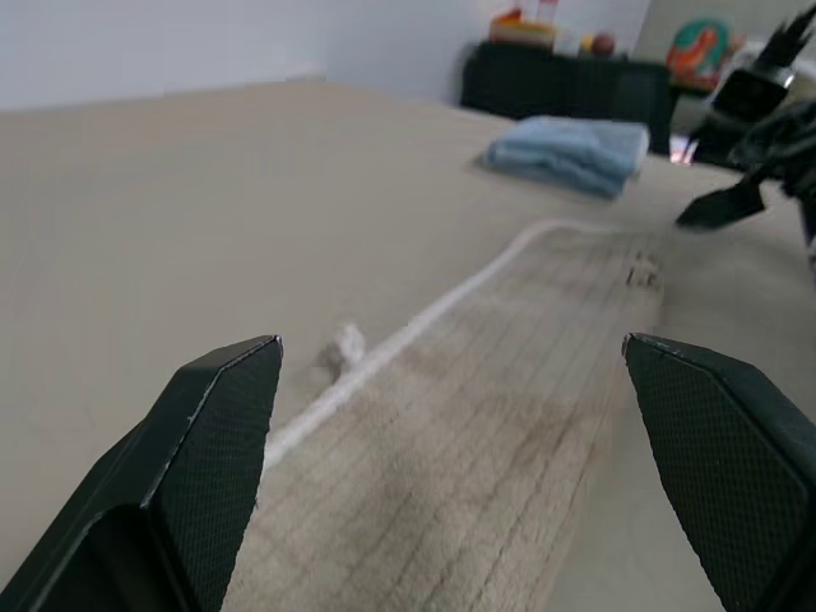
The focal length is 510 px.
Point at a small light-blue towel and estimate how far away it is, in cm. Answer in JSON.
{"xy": [588, 156], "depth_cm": 50.5}
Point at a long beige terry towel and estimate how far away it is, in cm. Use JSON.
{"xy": [423, 490], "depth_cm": 17.6}
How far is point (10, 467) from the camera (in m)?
0.174
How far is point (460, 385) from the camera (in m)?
0.226
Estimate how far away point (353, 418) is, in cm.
20.6
